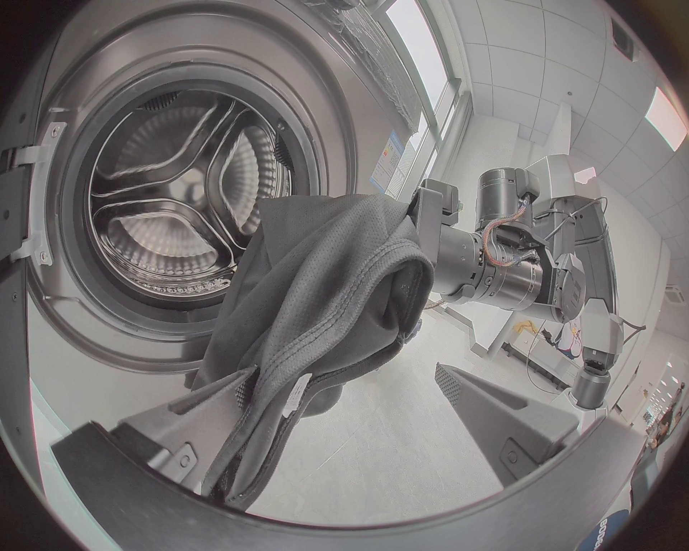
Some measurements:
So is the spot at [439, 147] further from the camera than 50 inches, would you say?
Yes
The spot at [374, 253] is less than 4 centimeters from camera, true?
No
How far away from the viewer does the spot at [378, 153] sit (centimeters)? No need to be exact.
29 centimeters
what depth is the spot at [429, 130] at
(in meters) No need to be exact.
1.64 meters
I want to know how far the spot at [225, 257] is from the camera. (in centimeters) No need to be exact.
47 centimeters
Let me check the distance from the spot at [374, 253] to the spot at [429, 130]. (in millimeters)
2427 millimeters
